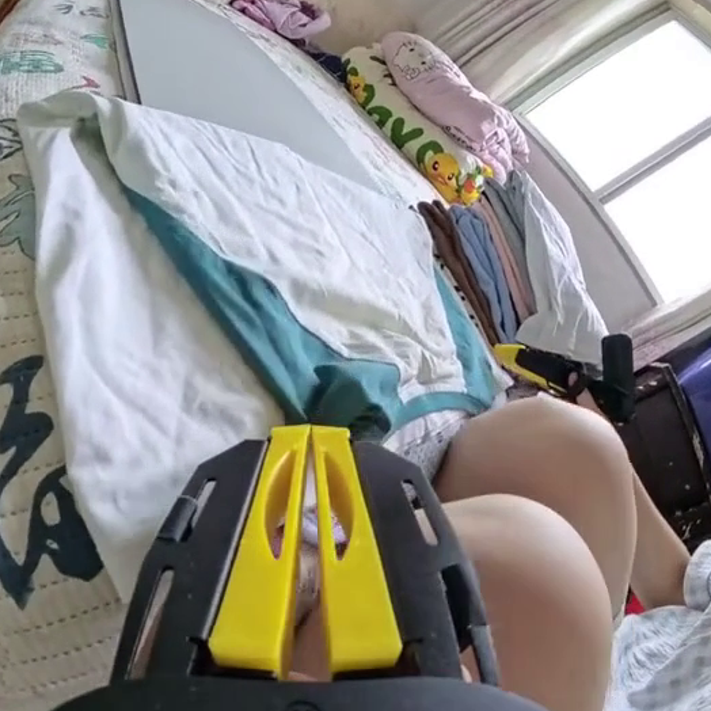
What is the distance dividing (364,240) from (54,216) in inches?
12.34

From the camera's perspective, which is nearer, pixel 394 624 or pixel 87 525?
pixel 394 624

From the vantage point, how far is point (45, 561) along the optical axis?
102 mm

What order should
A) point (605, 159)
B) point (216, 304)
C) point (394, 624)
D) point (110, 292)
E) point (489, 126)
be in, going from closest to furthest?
1. point (394, 624)
2. point (110, 292)
3. point (216, 304)
4. point (489, 126)
5. point (605, 159)

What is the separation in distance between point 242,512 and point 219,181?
0.942ft

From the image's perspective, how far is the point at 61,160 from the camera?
18.7 cm

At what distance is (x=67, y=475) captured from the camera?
123 millimetres

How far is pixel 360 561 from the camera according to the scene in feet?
0.233

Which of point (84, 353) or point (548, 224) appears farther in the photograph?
point (548, 224)

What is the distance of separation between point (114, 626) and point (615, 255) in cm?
217.4

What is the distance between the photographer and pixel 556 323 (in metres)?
0.677

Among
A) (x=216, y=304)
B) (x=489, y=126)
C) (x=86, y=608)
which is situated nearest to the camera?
(x=86, y=608)

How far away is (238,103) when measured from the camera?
483 millimetres

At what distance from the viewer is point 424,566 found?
7.0 centimetres

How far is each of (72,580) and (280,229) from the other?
0.283 metres

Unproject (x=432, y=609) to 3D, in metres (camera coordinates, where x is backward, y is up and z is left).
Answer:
(-0.061, -0.047, -0.016)

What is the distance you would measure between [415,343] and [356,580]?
30.1 centimetres

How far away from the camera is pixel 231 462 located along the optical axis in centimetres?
9.6

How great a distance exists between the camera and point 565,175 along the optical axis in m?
1.772

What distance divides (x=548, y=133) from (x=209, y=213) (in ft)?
8.215

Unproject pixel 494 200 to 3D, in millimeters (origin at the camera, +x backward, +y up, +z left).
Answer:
(-807, 353, -313)

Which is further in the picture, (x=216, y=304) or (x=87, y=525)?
(x=216, y=304)

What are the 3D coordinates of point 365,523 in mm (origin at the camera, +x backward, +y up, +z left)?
(-81, -38, -3)
